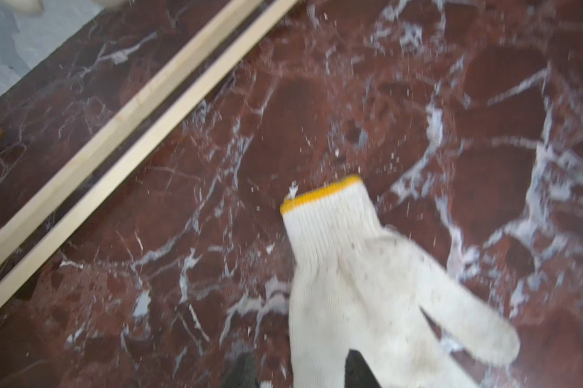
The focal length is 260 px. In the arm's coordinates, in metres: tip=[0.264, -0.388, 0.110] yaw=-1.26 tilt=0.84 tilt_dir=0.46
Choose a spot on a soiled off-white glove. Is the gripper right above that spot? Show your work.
Soiled off-white glove: at (368, 280)
Going straight down, the gripper lands at: (321, 344)
Gap right in the picture ≈ 0.036 m
Gap up in the picture ≈ 0.039 m
Picture right, in the arm's axes = (cos(yaw), sin(yaw)) = (cos(-1.26), sin(-1.26)) = (0.306, -0.952)
Picture up, in the arm's axes = (-sin(yaw), cos(yaw)) = (0.952, 0.306)
Move = gap right × picture right + gap up × picture up = 0.036 × (0.306, -0.952) + 0.039 × (0.952, 0.306) = (0.048, -0.022) m
Target = tip + move = (0.264, -0.388) + (0.048, -0.022) = (0.312, -0.410) m
Length of the move = √(0.048² + (-0.022)²) = 0.053 m
Lined up (within 0.02 m)? 0.053 ≥ 0.02, so no
